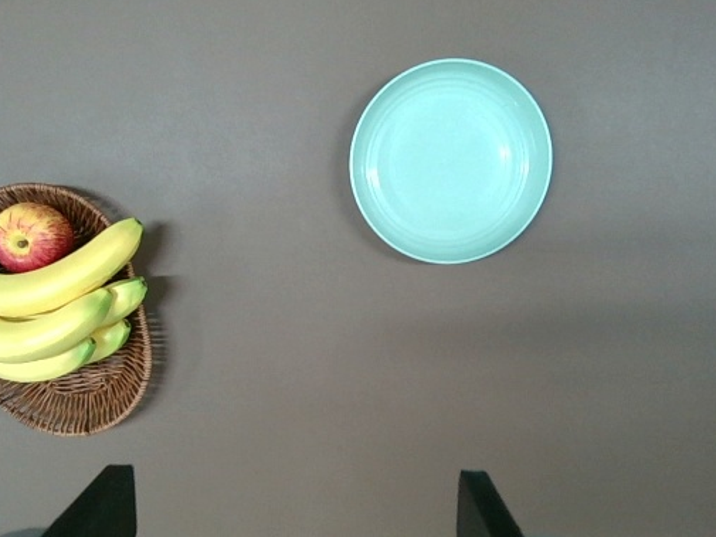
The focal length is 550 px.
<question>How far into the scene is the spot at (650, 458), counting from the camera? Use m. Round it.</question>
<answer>0.62 meters.</answer>
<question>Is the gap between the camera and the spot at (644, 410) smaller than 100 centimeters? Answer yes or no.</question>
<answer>Yes.</answer>
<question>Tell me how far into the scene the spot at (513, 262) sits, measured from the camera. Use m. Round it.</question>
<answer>0.59 meters.</answer>
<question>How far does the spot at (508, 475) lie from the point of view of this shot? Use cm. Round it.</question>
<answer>62 centimeters.</answer>
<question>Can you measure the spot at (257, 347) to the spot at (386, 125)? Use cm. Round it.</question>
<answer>28 centimeters.</answer>
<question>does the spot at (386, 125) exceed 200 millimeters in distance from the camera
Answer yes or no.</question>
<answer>Yes.</answer>
